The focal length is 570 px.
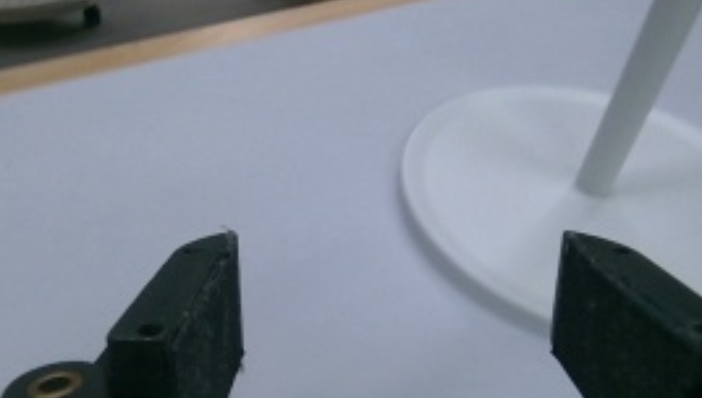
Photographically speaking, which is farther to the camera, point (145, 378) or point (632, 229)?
point (632, 229)

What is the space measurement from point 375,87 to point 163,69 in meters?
0.149

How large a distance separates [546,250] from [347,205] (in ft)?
0.339

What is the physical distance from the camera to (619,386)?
0.273 feet

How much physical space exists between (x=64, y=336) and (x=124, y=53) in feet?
0.938

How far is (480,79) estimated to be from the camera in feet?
1.375

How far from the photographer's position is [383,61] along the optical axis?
0.431 metres

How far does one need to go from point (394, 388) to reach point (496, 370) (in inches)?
1.73

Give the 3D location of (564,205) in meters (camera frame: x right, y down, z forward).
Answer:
(0.115, 0.004, 0.309)

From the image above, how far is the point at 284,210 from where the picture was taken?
0.978ft

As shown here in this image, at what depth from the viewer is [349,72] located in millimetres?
416

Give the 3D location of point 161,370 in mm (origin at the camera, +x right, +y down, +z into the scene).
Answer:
(-23, 21, 67)

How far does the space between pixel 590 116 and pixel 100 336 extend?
1.037 ft

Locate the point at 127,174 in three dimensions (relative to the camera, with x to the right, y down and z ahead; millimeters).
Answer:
(-124, -14, 312)

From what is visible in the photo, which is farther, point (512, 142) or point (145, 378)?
point (512, 142)

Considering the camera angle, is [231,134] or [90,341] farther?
[231,134]

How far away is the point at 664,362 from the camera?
0.240 ft

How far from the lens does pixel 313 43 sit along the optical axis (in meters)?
0.446

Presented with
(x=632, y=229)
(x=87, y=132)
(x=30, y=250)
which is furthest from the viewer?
(x=87, y=132)

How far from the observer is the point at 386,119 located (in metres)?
0.372

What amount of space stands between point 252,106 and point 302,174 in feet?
0.253

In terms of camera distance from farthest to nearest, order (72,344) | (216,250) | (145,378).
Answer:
(72,344), (216,250), (145,378)

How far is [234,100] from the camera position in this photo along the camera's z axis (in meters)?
0.376
